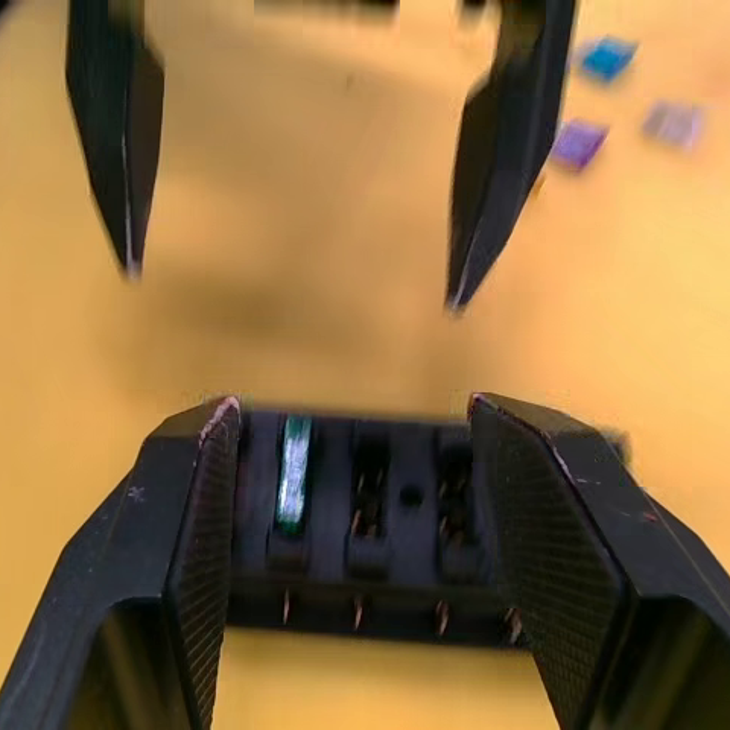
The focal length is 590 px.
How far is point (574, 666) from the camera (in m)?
0.066
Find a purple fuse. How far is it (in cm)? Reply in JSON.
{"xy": [575, 145], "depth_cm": 19.4}
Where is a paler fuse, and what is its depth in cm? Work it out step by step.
Location: (676, 123)
Opposite edges: (646, 117), (699, 130)
Span in the image = sqrt((699 - 646)**2 + (130 - 117)**2) = 55 px
Real span ~ 2.0 cm
Depth = focal length * real span / span in the image = 590 * 2.0 / 55 = 21.5 cm
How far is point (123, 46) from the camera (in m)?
0.117
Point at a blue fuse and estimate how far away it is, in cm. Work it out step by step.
Location: (606, 58)
Opposite edges: (595, 42), (622, 69)
Span in the image = sqrt((622 - 595)**2 + (69 - 42)**2) = 38 px
Real span ~ 1.4 cm
Depth = focal length * real span / span in the image = 590 * 1.4 / 38 = 21.7 cm
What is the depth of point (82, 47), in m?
0.116
